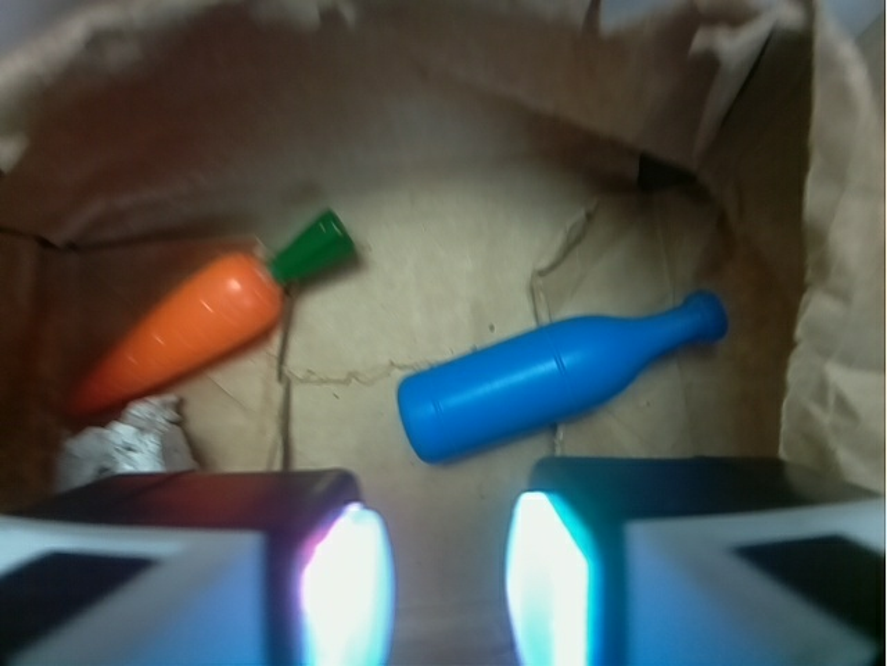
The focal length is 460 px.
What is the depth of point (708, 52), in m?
0.08
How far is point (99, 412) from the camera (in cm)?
17.8
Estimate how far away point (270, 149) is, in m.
0.17
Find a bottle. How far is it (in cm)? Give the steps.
Position in the image: (546, 375)
Edge pixels: (403, 426), (725, 313)
Span in pixels = √((725 − 403)² + (426 − 313)²) = 341 px
Physical span ≈ 11.8 cm
Depth = focal length × physical span ÷ span in pixels = 460 × 11.8 ÷ 341 = 15.9 cm
